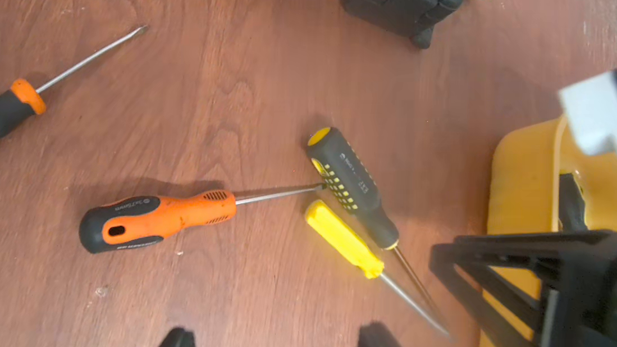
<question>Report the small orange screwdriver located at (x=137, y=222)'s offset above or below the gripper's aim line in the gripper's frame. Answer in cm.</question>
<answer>In the gripper's own frame, the vertical correction needed to align with the small orange screwdriver located at (x=137, y=222) is 4.5 centimeters down.</answer>
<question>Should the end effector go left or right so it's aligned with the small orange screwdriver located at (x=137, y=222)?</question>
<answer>In this image, the small orange screwdriver located at (x=137, y=222) sits on the gripper's left.</answer>
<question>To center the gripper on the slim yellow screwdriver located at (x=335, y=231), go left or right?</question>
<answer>In the photo, the slim yellow screwdriver located at (x=335, y=231) is found to the right of the gripper.</answer>
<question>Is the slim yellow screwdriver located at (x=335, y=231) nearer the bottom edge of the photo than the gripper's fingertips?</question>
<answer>No.</answer>
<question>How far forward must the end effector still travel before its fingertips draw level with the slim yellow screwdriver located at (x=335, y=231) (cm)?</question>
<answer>Ignoring sideways offset, the slim yellow screwdriver located at (x=335, y=231) is ahead of the fingertips along the gripper's pointing direction by 13.5 centimeters.</answer>
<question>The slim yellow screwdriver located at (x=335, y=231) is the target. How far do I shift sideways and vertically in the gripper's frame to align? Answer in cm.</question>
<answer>Aligning the claw with the slim yellow screwdriver located at (x=335, y=231) in gripper coordinates takes 3.7 centimeters right and 8.8 centimeters down.</answer>
